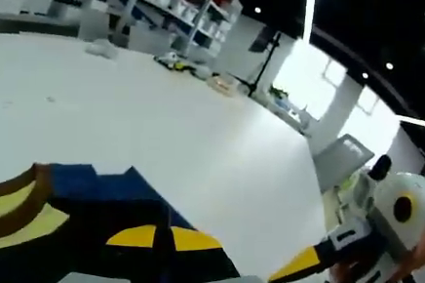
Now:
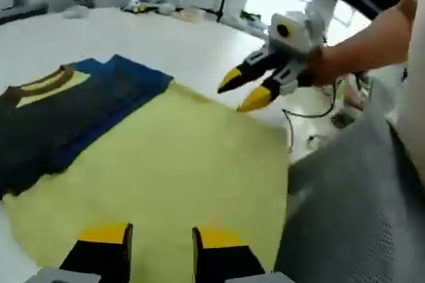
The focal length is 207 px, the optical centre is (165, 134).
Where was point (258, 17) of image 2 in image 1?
[286, 95]
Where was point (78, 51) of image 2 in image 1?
[76, 128]
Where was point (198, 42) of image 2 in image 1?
[239, 136]
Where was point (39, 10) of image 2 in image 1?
[70, 28]
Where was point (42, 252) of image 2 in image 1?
out of view
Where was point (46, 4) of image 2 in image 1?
[78, 25]
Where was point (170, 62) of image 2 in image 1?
[209, 188]
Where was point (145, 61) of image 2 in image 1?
[175, 183]
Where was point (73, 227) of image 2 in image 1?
out of view
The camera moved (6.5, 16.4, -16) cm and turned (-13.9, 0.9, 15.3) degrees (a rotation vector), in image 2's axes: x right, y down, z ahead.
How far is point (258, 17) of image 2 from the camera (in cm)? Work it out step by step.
In image 1: (286, 95)
Lens distortion: too large to triangulate
Estimated depth ≈ 334.8 cm
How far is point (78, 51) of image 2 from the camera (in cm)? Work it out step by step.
In image 1: (76, 128)
Lens distortion: too large to triangulate
Estimated depth ≈ 45.7 cm
